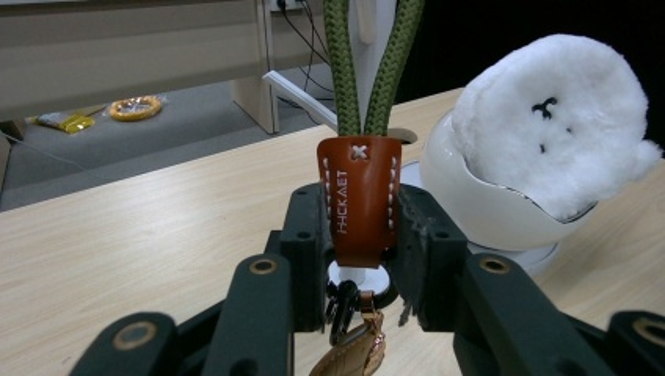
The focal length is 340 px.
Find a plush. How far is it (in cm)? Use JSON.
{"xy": [551, 110], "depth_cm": 24.1}
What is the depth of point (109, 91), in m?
1.312
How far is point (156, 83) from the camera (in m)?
1.390
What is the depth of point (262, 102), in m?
1.768
